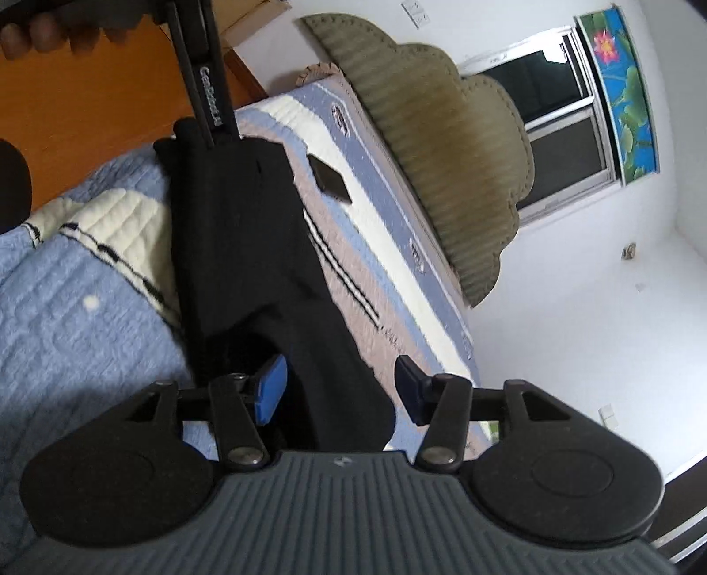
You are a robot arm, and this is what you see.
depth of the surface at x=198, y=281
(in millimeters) 201 mm.
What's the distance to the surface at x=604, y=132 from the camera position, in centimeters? 151.2 cm.
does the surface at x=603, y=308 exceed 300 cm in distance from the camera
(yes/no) No.
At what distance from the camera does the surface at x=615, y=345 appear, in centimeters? 170.4 cm.
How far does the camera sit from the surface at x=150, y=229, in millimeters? 205 mm.
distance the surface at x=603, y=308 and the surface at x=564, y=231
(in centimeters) 67.4 cm.
